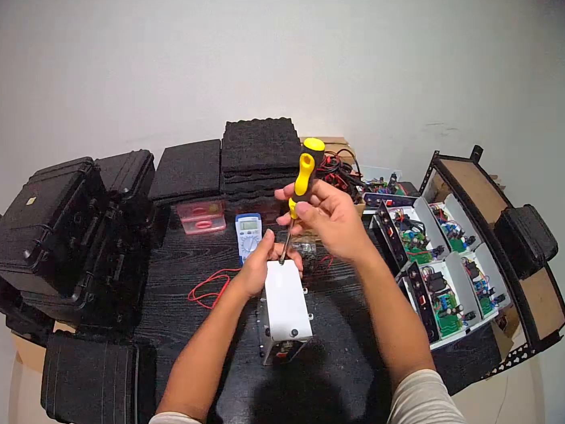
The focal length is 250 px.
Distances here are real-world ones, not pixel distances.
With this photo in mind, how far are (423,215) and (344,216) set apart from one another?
1.572 feet

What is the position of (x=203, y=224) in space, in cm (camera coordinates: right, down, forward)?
(-23.3, 3.6, 70.2)

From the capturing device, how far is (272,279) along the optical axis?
39.1 cm

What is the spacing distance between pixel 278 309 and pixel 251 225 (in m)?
0.31

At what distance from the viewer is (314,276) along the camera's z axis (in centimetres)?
62.4

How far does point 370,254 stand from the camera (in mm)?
323

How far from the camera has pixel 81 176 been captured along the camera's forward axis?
33.6cm

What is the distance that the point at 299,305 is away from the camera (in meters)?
0.36

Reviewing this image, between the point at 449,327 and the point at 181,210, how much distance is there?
764 millimetres

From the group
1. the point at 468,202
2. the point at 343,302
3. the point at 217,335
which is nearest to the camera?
the point at 217,335

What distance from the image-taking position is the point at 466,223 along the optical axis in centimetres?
62.0

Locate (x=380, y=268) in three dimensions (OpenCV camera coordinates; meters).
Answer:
(0.140, 0.079, 0.325)

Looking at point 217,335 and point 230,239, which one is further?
point 230,239

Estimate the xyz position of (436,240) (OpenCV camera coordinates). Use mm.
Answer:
(439, 75, 596)

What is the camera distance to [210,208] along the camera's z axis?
67.4 centimetres

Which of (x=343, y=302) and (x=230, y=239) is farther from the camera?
(x=230, y=239)

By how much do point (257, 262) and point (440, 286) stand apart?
46.6 cm

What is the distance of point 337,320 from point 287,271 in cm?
24.6

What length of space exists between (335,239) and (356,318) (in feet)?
1.11

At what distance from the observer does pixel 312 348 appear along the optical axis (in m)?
0.49

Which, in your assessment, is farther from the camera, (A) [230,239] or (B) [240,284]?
(A) [230,239]

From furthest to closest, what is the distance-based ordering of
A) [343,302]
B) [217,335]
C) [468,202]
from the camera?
1. [468,202]
2. [343,302]
3. [217,335]

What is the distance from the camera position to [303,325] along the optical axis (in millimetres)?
336
